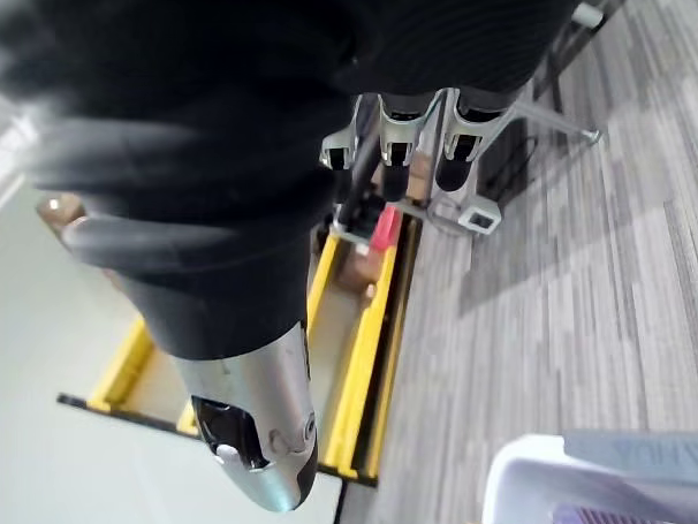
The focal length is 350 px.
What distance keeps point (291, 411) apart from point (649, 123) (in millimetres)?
1248

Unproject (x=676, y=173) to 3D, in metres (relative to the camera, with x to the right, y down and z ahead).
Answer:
(0.757, -0.204, 0.826)

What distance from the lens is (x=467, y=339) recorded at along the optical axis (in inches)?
55.29

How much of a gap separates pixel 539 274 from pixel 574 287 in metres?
0.158

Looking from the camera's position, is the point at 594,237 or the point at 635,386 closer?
the point at 635,386

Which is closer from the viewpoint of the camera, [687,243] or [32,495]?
[687,243]

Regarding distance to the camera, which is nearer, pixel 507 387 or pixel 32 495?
pixel 507 387

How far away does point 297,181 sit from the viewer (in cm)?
5.7

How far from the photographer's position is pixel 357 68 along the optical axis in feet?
0.181

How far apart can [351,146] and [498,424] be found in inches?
45.49

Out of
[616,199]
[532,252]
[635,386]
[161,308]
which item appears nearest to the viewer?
[161,308]

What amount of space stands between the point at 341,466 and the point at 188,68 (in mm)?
1884

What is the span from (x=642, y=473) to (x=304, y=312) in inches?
10.02

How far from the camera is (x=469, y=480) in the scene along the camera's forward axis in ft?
3.567

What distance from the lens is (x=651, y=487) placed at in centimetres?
20.4

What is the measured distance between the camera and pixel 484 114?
0.388 ft

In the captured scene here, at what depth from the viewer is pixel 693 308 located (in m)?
0.687

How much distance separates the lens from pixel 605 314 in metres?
0.866

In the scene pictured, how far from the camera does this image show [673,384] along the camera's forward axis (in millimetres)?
670

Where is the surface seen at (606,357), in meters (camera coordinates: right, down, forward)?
(0.601, 0.224, 0.822)

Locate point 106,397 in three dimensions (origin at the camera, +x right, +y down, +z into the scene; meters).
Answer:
(-1.189, 0.667, 1.664)

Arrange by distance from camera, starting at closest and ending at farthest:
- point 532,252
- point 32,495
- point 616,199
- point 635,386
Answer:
point 635,386
point 616,199
point 532,252
point 32,495
